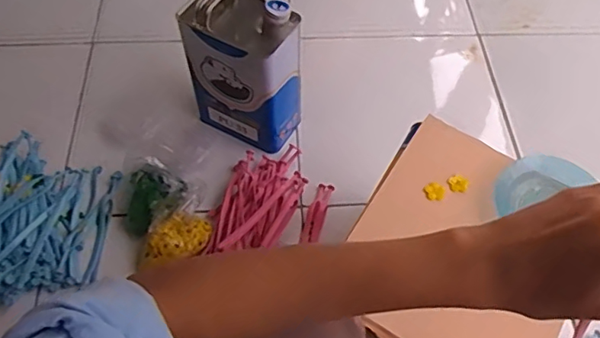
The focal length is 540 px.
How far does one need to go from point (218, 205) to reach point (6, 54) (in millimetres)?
575

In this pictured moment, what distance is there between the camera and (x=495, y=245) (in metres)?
0.298

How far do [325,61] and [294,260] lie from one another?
34.52 inches

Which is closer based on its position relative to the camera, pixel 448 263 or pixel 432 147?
pixel 448 263

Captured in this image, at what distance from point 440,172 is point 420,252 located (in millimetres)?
338

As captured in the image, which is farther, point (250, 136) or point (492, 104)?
point (492, 104)

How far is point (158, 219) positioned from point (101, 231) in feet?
0.391

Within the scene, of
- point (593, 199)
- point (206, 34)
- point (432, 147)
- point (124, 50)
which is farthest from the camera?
point (124, 50)

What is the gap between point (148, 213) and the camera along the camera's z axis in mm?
823

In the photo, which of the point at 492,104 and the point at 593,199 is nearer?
the point at 593,199

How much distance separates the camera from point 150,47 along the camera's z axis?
1027 mm

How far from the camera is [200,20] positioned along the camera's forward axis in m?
0.779

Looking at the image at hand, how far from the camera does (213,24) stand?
0.784 m

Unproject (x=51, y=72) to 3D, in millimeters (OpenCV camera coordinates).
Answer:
(-525, -204, 1167)

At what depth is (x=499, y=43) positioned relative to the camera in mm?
1097

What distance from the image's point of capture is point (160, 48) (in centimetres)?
102.2

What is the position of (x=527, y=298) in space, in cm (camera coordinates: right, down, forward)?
(12.4, 7.0, 28.4)

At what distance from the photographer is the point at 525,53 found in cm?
108.8

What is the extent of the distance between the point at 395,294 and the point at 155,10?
1.131 m

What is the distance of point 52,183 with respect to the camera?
0.831 m

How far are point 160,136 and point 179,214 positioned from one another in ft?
0.572

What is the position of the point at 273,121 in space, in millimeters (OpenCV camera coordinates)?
(-43, -77, 870)

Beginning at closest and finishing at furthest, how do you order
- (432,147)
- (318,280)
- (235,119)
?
(318,280) < (432,147) < (235,119)
